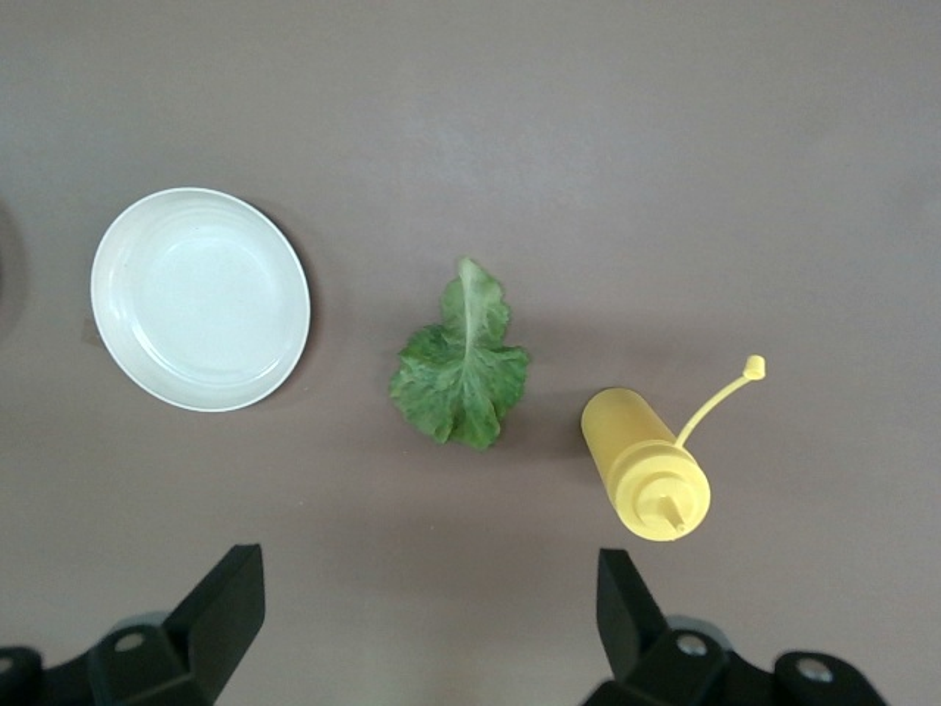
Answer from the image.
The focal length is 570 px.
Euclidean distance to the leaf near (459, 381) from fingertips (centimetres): 35.2
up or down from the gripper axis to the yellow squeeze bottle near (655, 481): down
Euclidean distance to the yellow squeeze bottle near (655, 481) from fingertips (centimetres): 23.3
